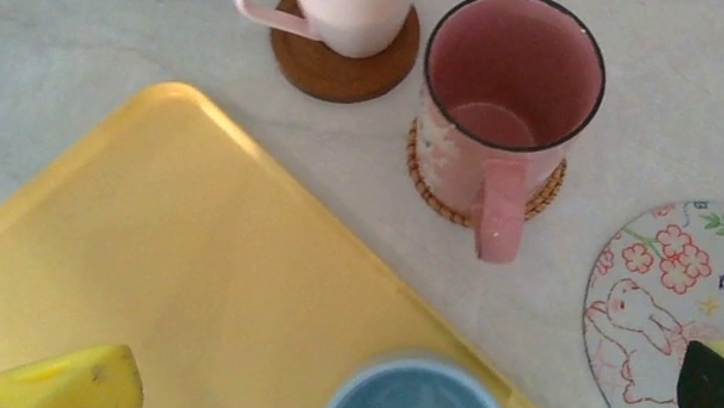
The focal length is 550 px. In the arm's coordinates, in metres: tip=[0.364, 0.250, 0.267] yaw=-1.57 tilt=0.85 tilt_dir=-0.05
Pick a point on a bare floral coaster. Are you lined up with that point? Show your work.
Bare floral coaster: pixel (689, 303)
Where the gripper would land if lowered straight down: (387, 384)
Error right in the picture ≈ 0.191 m
Error up in the picture ≈ 0.046 m
Picture right, in the arm's axes = (cos(yaw), sin(yaw)) = (cos(-1.57), sin(-1.57)) = (0.001, -1.000)
Picture up, in the arm's axes = (-sin(yaw), cos(yaw)) = (1.000, 0.001)
Move = error right · picture right + error up · picture up = 0.191 · (0.001, -1.000) + 0.046 · (1.000, 0.001) = (0.046, -0.191) m
Target = tip + move = (0.364, 0.250) + (0.046, -0.191) = (0.410, 0.059) m
Distance to move = √(0.046² + (-0.191)²) = 0.196 m
Lined up (within 0.02 m)? 0.196 ≥ 0.02, so no
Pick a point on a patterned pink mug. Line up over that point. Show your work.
Patterned pink mug: pixel (507, 107)
Where the gripper would land if lowered straight down: (387, 384)
Error right in the picture ≈ 0.080 m
Error up in the picture ≈ 0.170 m
Picture right, in the arm's axes = (cos(yaw), sin(yaw)) = (cos(-1.57), sin(-1.57)) = (0.001, -1.000)
Picture up, in the arm's axes = (-sin(yaw), cos(yaw)) = (1.000, 0.001)
Move = error right · picture right + error up · picture up = 0.080 · (0.001, -1.000) + 0.170 · (1.000, 0.001) = (0.170, -0.080) m
Target = tip + move = (0.364, 0.250) + (0.170, -0.080) = (0.534, 0.170) m
Distance to move = √(0.170² + (-0.080)²) = 0.188 m
Already lined up (within 0.02 m)? 0.188 ≥ 0.02, so no
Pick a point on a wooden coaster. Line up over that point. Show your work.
Wooden coaster: pixel (318, 77)
Where the gripper would land if lowered straight down: (387, 384)
Error right in the picture ≈ -0.048 m
Error up in the picture ≈ 0.201 m
Picture right, in the arm's axes = (cos(yaw), sin(yaw)) = (cos(-1.57), sin(-1.57)) = (0.001, -1.000)
Picture up, in the arm's axes = (-sin(yaw), cos(yaw)) = (1.000, 0.001)
Move = error right · picture right + error up · picture up = -0.048 · (0.001, -1.000) + 0.201 · (1.000, 0.001) = (0.201, 0.048) m
Target = tip + move = (0.364, 0.250) + (0.201, 0.048) = (0.565, 0.298) m
Distance to move = √(0.201² + 0.048²) = 0.207 m
Already lined up (within 0.02 m)? 0.207 ≥ 0.02, so no
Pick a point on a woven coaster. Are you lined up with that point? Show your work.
Woven coaster: pixel (437, 194)
Where the gripper would land if lowered straight down: (387, 384)
Error right in the picture ≈ 0.032 m
Error up in the picture ≈ 0.111 m
Picture right, in the arm's axes = (cos(yaw), sin(yaw)) = (cos(-1.57), sin(-1.57)) = (0.001, -1.000)
Picture up, in the arm's axes = (-sin(yaw), cos(yaw)) = (1.000, 0.001)
Move = error right · picture right + error up · picture up = 0.032 · (0.001, -1.000) + 0.111 · (1.000, 0.001) = (0.111, -0.032) m
Target = tip + move = (0.364, 0.250) + (0.111, -0.032) = (0.475, 0.218) m
Distance to move = √(0.111² + (-0.032)²) = 0.116 m
Lined up (within 0.02 m)? 0.116 ≥ 0.02, so no
